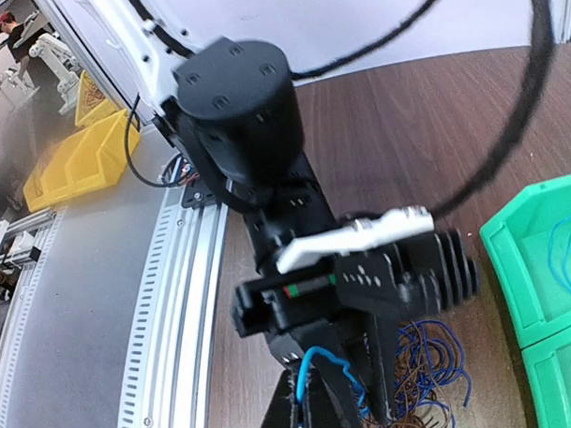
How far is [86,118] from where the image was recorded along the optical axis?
776 millimetres

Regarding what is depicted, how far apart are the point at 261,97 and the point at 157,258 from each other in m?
0.361

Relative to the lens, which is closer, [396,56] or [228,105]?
[228,105]

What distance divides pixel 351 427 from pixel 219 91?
7.02 inches

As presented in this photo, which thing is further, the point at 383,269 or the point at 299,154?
the point at 299,154

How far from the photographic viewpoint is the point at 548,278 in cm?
23.1

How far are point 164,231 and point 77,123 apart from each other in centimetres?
63.8

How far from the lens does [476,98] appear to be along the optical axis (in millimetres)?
395

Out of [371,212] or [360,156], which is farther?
[360,156]

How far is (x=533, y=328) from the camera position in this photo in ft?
0.605

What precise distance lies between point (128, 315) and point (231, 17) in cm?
52.0

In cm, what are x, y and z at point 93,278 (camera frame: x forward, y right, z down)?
(45.2, -31.7, 10.6)

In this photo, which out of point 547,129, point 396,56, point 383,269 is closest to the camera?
point 383,269

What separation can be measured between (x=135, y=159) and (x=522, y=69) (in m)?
0.760

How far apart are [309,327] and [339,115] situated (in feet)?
1.280

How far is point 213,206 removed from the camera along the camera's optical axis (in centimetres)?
44.6

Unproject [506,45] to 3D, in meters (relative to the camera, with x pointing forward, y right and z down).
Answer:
(0.484, 0.457, -0.352)

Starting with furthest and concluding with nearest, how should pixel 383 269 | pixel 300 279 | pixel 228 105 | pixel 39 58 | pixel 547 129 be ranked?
pixel 39 58 > pixel 547 129 > pixel 300 279 > pixel 228 105 > pixel 383 269

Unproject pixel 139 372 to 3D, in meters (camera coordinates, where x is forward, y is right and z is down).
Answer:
(0.329, -0.180, 0.193)

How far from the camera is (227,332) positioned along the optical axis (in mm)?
327

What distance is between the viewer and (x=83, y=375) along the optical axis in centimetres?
34.9

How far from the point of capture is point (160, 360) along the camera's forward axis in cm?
33.0

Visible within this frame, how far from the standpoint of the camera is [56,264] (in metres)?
0.517
